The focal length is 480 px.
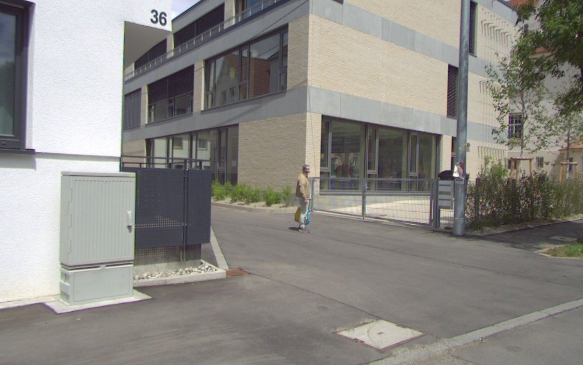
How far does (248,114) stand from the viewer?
21195mm

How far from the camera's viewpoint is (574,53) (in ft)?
34.2

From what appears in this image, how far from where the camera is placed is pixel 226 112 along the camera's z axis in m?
22.8

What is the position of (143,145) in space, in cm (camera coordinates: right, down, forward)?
(-1014, -243, 3198)

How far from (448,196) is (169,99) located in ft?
66.8

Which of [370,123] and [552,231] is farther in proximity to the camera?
[370,123]

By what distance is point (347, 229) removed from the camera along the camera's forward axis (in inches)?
506

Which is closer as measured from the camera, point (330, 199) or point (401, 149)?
point (330, 199)

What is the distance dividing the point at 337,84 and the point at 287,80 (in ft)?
6.39

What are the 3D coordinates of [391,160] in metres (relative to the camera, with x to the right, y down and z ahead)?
(5.51, -1.19, 27.30)

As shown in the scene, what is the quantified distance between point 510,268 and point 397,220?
661 cm

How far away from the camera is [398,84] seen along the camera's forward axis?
22.0 metres

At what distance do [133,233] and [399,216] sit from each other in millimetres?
11288

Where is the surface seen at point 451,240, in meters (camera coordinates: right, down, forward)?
(3.59, 1.27, 11.21)

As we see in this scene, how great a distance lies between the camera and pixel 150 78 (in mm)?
31023

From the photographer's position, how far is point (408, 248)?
1002 cm

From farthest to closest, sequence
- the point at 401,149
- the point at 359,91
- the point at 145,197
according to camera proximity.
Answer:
the point at 401,149 → the point at 359,91 → the point at 145,197

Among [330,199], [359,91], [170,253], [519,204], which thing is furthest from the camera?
[359,91]

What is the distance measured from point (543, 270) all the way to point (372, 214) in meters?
7.58

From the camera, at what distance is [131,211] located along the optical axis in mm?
5327

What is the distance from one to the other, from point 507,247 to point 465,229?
1.87 m

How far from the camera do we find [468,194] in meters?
12.5

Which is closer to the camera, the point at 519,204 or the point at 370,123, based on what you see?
the point at 519,204
